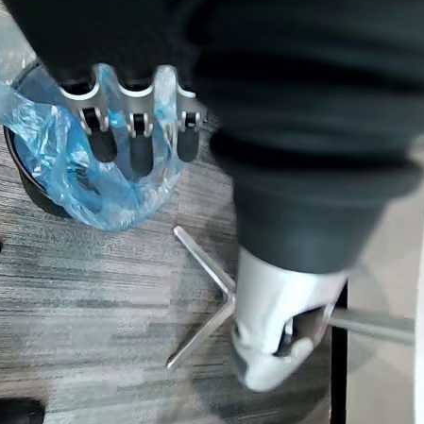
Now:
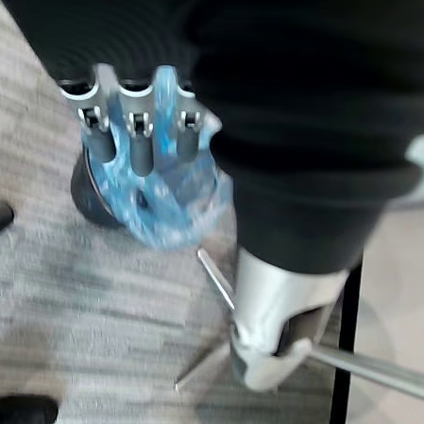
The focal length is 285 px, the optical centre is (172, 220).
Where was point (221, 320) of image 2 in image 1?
[207, 294]
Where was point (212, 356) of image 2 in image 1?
[202, 330]
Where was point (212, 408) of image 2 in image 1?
[209, 379]
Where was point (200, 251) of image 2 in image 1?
[176, 229]
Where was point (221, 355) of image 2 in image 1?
[211, 327]
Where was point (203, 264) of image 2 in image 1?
[181, 241]
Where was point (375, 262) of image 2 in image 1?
hidden
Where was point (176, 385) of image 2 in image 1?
[168, 364]
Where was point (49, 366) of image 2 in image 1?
[28, 365]
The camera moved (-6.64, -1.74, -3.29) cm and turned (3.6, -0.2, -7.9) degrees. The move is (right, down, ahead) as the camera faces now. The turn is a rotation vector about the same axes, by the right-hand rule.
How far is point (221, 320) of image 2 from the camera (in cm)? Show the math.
Match in image 1: (207, 294)
Lens distortion: small
With the camera's turn undone = (207, 294) rotated by (-3.6, 0.2, 7.9) degrees = (197, 318)
Disparity in x = 197 - 221 = -24 px
Pixels from centre = 197 - 172 = 25 px
Depth = (focal length × move right - pixels from centre × move ahead) / disparity = (285 × (-6.64) - 25 × (-3.29)) / (-24) = (-1892.4 - (-82.25)) / (-24) = -1810.15 / (-24) = 75.4 cm
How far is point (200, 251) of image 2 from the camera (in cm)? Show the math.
Match in image 1: (176, 229)
Lens distortion: small
With the camera's turn undone = (176, 229) rotated by (-3.6, 0.2, 7.9) degrees = (174, 247)
Disparity in x = 174 - 200 = -26 px
Pixels from centre = 174 - 172 = 2 px
Depth = (focal length × move right - pixels from centre × move ahead) / disparity = (285 × (-6.64) - 2 × (-3.29)) / (-26) = (-1892.4 - (-6.58)) / (-26) = -1885.82 / (-26) = 72.5 cm
